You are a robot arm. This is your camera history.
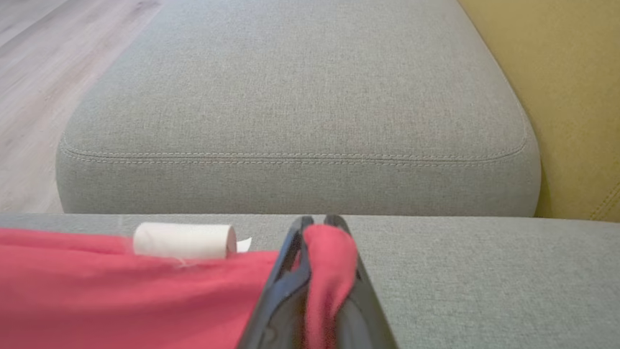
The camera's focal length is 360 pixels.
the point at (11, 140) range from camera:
956 millimeters
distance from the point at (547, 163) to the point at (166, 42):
502 millimeters
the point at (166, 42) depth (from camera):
490 millimeters
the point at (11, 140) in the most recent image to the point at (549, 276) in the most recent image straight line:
1224 millimeters
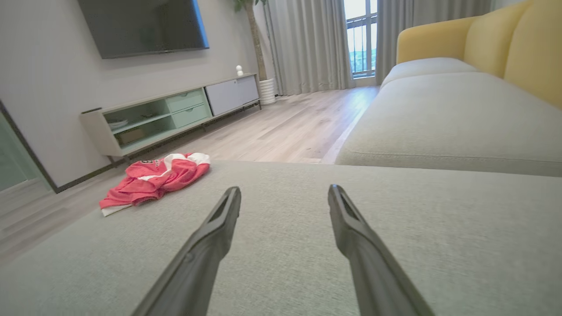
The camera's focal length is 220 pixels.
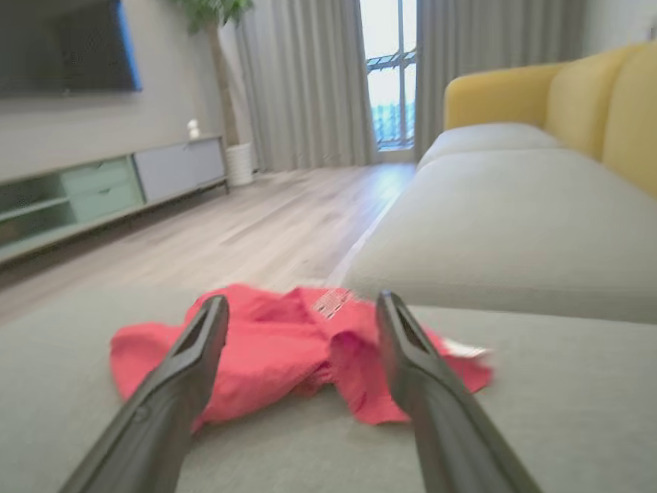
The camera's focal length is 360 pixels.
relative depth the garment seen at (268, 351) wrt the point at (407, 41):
-3199 millimeters
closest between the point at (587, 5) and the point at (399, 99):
the point at (587, 5)
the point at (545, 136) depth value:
1723 millimeters
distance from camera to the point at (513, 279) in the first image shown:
213 millimeters
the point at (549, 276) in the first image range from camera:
216 millimeters
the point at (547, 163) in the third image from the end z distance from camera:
398 millimeters
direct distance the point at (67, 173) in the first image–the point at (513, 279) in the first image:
430 millimeters
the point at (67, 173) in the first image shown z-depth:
383 millimeters
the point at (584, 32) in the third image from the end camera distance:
354 millimeters
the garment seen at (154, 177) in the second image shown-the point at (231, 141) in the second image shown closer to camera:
the garment seen at (154, 177) in the second image shown
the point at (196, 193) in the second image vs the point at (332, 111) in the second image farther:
the point at (332, 111) in the second image
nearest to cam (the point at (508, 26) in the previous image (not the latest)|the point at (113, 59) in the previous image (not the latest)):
the point at (508, 26) in the previous image (not the latest)
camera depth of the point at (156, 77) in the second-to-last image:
2159 millimeters
